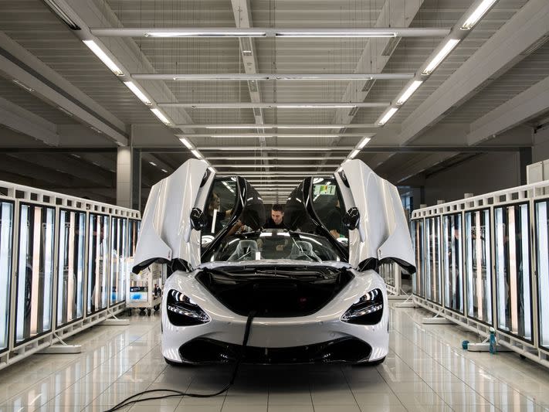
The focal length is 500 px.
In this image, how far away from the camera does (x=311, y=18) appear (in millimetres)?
7274

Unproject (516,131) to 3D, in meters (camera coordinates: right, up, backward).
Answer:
(6.86, 2.10, -14.00)

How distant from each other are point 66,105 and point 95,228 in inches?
189

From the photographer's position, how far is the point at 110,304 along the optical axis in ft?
23.5

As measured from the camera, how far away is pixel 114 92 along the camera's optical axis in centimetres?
1113

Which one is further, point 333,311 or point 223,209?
point 223,209

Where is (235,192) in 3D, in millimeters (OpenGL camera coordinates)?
(-398, 133, -5030)

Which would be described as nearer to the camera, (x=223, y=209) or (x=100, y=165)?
(x=223, y=209)

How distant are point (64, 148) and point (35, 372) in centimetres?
1142

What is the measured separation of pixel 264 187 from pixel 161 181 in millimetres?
19251

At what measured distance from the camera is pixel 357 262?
4.39m

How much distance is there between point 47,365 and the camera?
4.64 meters

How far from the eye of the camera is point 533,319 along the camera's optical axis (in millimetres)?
4336

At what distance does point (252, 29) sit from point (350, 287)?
3.24m

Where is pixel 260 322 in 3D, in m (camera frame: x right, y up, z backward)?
(-0.10, -0.80, -3.41)

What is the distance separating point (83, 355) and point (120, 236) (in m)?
2.85

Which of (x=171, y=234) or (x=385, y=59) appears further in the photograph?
(x=385, y=59)

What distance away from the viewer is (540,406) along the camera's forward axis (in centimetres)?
332

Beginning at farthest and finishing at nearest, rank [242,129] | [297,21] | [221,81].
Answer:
[242,129] > [221,81] > [297,21]

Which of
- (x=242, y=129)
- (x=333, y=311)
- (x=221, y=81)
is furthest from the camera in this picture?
(x=242, y=129)

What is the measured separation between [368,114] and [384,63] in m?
4.74

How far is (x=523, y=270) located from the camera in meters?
4.62

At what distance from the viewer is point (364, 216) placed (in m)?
4.40
